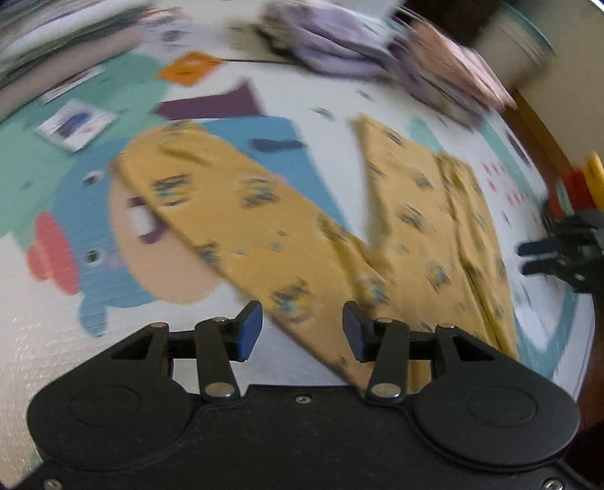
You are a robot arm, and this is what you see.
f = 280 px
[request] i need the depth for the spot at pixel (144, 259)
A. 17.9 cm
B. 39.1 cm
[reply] A.
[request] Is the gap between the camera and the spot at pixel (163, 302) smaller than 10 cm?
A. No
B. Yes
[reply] A.
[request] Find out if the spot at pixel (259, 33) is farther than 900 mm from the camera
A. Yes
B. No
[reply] B.
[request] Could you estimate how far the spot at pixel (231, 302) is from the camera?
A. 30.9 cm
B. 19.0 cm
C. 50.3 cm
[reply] B.
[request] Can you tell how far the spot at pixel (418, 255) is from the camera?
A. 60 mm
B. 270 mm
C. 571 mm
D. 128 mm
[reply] B.
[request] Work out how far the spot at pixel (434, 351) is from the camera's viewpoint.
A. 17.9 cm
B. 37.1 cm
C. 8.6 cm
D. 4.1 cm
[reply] C.
